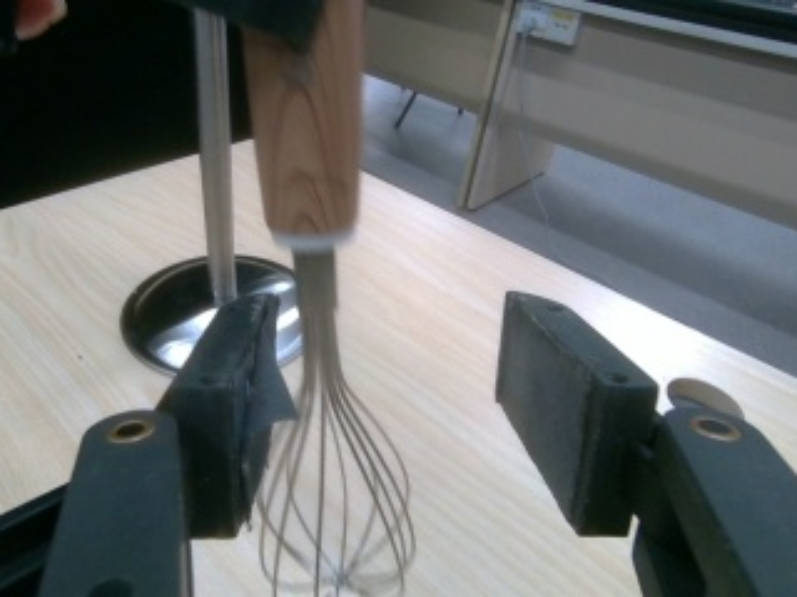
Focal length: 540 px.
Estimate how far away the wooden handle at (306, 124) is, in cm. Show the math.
Physical span ≈ 2.1 cm
Opposite edges: (252, 124), (359, 124)
Span in the image = 359 − 252 = 107 px
Depth = focal length × physical span ÷ span in the image = 540 × 2.1 ÷ 107 = 10.6 cm
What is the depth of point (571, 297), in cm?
46.5
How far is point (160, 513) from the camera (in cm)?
5.3
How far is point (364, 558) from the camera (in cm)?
27.0
